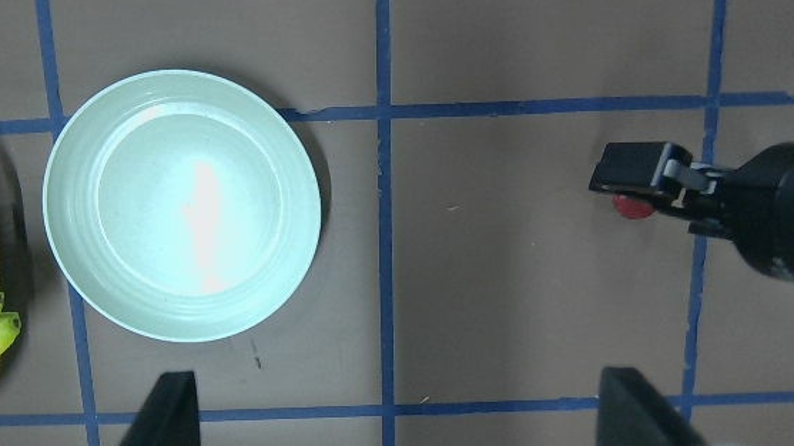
The estimated width of the plate at x=184, y=207 is 19.5 cm.
The z-distance from the camera to the plate at x=184, y=207 is 49.2 cm.
